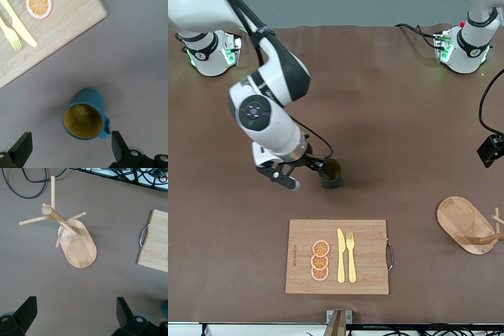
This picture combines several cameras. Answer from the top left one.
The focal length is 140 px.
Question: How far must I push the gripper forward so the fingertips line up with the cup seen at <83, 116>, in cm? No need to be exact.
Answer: 17 cm

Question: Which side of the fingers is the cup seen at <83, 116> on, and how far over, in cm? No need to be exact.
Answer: right: 2 cm

